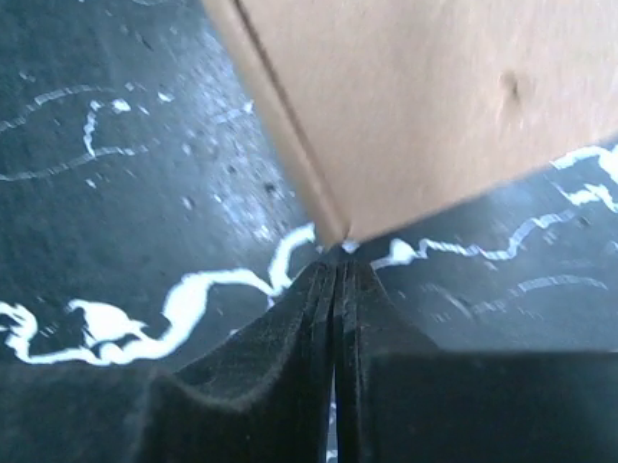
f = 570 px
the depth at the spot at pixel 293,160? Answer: 7 inches, roughly.
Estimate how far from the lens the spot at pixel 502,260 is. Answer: That's 7 inches.
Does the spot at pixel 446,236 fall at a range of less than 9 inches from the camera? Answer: Yes.
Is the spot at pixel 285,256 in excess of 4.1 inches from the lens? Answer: Yes.
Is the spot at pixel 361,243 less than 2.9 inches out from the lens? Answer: No.
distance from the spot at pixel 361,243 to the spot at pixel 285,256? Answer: It's about 1 inch.
